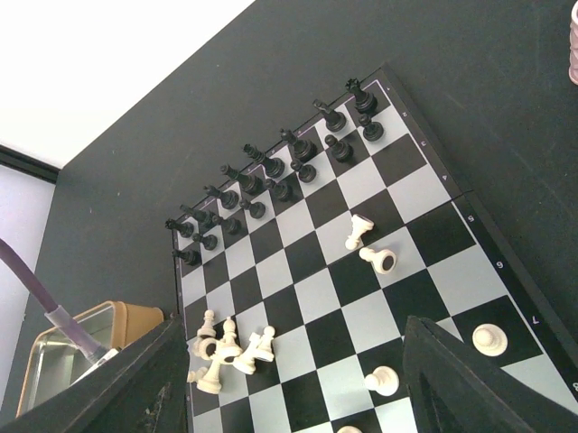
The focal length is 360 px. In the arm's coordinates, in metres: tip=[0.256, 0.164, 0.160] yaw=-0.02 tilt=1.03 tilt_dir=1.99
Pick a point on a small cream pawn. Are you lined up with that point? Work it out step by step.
Small cream pawn: at (382, 381)
Spot straight below the gripper: (444, 363)
Gap right in the picture ~ -0.028 m
Gap up in the picture ~ -0.010 m
Picture right, in the arm's axes = (cos(yaw), sin(yaw)) = (cos(-0.02), sin(-0.02)) = (1.000, -0.020)
Picture up, in the arm's axes = (-sin(yaw), cos(yaw)) = (0.020, 1.000)
Move = gap right * picture right + gap up * picture up = -0.028 * (1.000, -0.020) + (-0.010) * (0.020, 1.000) = (-0.028, -0.009) m
New position = tip + move = (0.256, 0.164) + (-0.028, -0.009) = (0.228, 0.155) m
Length of the move = sqrt((-0.028)**2 + (-0.009)**2) = 0.029 m
Lined up (within 0.02 m)? 0.029 >= 0.02, so no
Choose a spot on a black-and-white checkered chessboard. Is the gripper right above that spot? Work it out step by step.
Black-and-white checkered chessboard: at (285, 274)
Spot straight below the gripper: (444, 363)
Gap right in the picture ~ -0.103 m
Gap up in the picture ~ 0.067 m
Picture right, in the arm's axes = (cos(yaw), sin(yaw)) = (cos(-0.02), sin(-0.02)) = (1.000, -0.020)
Picture up, in the arm's axes = (-sin(yaw), cos(yaw)) = (0.020, 1.000)
Move = gap right * picture right + gap up * picture up = -0.103 * (1.000, -0.020) + 0.067 * (0.020, 1.000) = (-0.102, 0.069) m
New position = tip + move = (0.256, 0.164) + (-0.102, 0.069) = (0.154, 0.233) m
Length of the move = sqrt((-0.102)**2 + 0.069**2) = 0.123 m
Lined up (within 0.02 m)? 0.123 >= 0.02, so no
